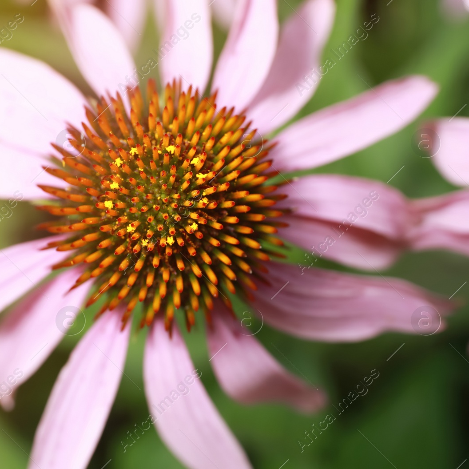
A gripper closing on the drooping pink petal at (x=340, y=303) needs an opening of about 0.010m.
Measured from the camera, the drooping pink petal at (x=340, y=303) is 0.092m away.
